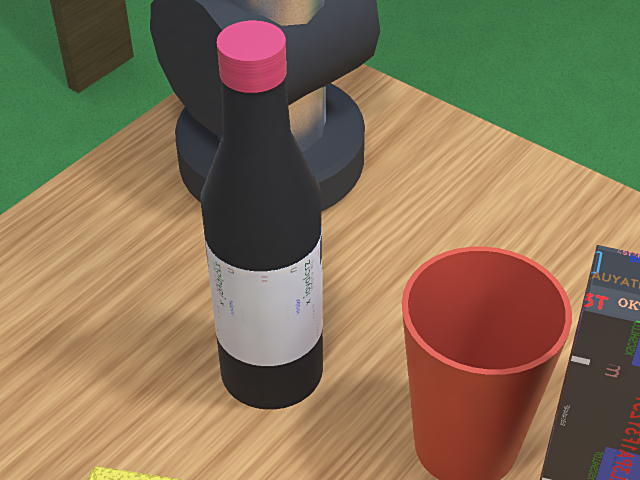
Which object lies further away from the lens, the surface at [397, 48] or the cup @ [482, 331]? Answer: the surface at [397, 48]
Depth estimate for the bottle @ [263, 230], please. Answer: 52.8 centimetres
Tell me how far into the scene the surface at [148, 53] sits, measured from the camera. Answer: 243.7 centimetres
Does the gap between the lens and the surface at [311, 84] exceed 130 centimetres? Answer: no
Checking: how far is the surface at [588, 391] from my camera right now? Answer: 46.5 centimetres
Depth to the surface at [318, 282], please. Answer: 58.0 centimetres
What's the z-distance of the surface at [614, 363] from the camera? Answer: 44.8 centimetres
What's the camera depth reading for the surface at [637, 428]? Answer: 47.2 centimetres
